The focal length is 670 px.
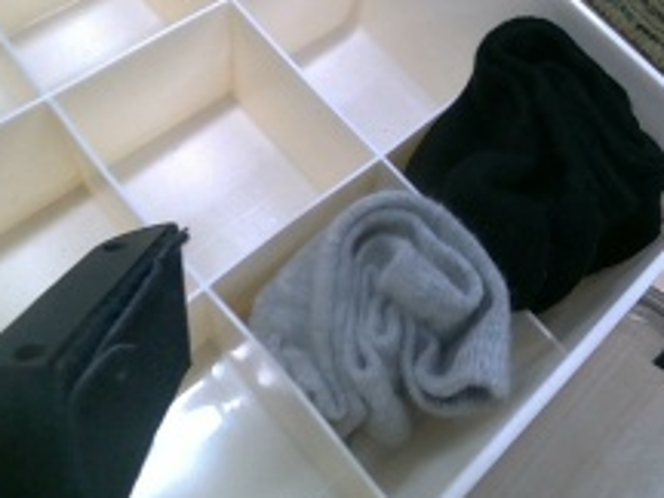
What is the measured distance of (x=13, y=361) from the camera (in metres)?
0.065

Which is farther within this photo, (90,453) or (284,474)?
(284,474)

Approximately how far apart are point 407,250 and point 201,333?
0.234ft

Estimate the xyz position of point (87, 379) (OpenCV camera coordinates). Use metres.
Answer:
(-0.025, 0.013, 0.070)

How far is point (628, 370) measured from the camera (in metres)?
0.217

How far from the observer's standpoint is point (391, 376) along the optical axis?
0.483ft

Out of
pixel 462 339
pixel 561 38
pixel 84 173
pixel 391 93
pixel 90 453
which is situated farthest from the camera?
pixel 391 93

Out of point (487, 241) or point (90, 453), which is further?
point (487, 241)

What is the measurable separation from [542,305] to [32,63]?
0.587 feet

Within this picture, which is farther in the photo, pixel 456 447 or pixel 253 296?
pixel 253 296

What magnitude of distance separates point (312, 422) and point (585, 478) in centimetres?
10.2

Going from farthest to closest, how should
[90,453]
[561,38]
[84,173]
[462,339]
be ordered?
1. [84,173]
2. [561,38]
3. [462,339]
4. [90,453]

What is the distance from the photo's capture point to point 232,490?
7.34 inches

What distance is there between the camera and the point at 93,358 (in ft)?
0.232

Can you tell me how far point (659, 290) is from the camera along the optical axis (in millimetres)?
229

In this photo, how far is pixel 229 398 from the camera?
195 millimetres

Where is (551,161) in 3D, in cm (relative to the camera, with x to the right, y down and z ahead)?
(5.3, -2.1, 15.6)

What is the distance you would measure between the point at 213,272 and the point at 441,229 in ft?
0.288

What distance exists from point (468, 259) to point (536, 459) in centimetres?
9.3

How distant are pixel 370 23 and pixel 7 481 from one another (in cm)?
20.6

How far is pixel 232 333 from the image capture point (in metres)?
0.165

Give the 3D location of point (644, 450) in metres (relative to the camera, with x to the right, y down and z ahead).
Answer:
(0.099, 0.064, 0.209)

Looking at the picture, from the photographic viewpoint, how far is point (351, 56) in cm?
24.1
